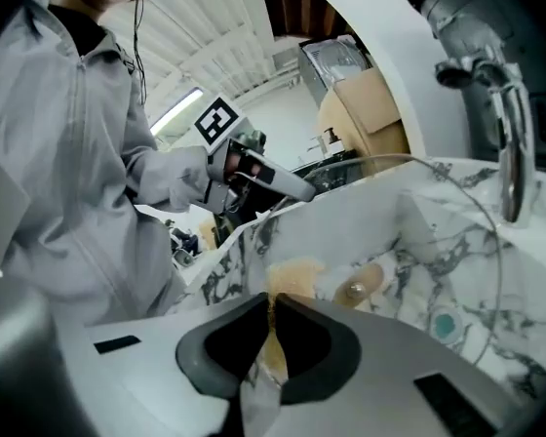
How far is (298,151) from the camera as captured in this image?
306.8 centimetres

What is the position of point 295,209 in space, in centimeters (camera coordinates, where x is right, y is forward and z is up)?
(4.4, 28.1, 1.8)

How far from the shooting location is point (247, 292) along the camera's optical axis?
0.747 ft

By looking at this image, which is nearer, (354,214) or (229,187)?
(229,187)

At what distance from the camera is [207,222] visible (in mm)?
3288

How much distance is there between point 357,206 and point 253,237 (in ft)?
0.726

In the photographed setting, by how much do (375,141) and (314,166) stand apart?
314 millimetres

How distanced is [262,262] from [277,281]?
22.8 centimetres

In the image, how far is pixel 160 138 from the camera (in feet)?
8.899

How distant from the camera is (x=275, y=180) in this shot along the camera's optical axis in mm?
183

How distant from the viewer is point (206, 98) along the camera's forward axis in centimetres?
243.6

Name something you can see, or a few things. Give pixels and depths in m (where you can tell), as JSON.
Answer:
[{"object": "clear disc", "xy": [492, 231]}, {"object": "thin yellow sponge", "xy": [293, 280]}, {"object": "tan knob", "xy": [357, 288], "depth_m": 0.242}]

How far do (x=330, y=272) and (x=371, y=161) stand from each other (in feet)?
1.950

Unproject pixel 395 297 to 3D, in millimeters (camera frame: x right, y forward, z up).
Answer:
(206, 186, -133)

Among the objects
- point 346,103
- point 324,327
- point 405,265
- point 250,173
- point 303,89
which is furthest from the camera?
point 303,89

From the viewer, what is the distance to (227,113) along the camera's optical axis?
0.162 meters

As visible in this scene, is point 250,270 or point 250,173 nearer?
point 250,173

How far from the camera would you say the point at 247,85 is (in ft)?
8.848
